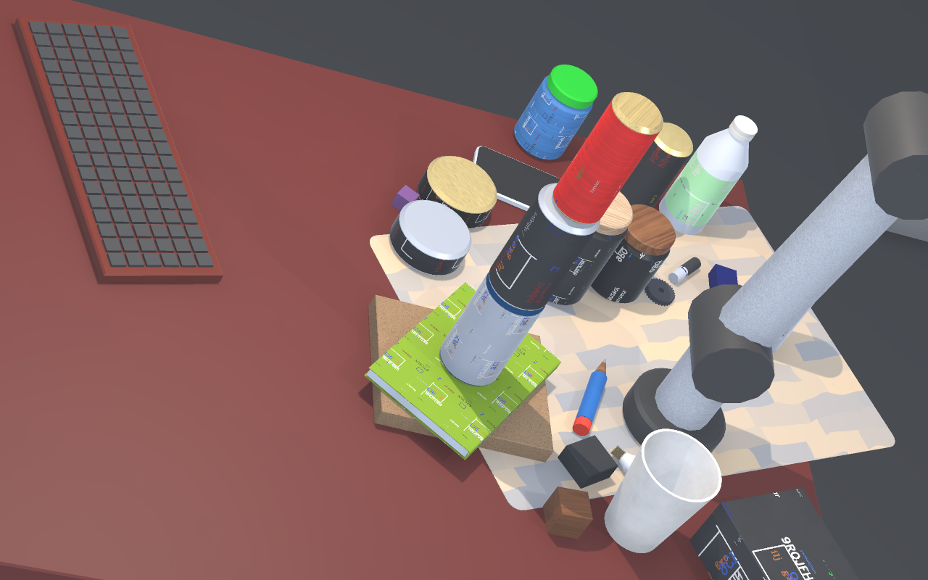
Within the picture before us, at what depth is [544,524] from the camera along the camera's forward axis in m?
2.32

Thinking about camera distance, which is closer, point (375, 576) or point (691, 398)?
point (375, 576)

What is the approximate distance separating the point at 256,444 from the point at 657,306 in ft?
1.92

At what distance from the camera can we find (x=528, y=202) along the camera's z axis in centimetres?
263.1

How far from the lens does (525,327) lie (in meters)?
2.30

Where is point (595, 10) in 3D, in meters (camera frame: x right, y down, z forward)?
(0.242, -0.514, 4.266)

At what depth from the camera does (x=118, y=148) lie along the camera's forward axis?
2.40 m

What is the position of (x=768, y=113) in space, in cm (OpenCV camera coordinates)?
(56.2, -32.6, 428.3)

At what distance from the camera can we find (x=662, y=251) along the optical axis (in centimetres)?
253.8

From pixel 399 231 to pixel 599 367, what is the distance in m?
0.26

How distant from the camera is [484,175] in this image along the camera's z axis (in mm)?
2587

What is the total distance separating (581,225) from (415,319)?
0.28m

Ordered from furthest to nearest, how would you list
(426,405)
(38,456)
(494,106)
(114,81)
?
(494,106) > (114,81) > (426,405) > (38,456)

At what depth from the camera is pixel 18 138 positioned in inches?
93.28

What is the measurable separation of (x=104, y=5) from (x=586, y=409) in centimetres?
155.9

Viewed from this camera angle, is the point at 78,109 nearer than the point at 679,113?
Yes

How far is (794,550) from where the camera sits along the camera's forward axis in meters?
2.35

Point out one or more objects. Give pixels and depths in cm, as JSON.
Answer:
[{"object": "bottle", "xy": [708, 177], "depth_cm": 266.7}, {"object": "cube", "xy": [404, 197], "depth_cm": 253.0}]
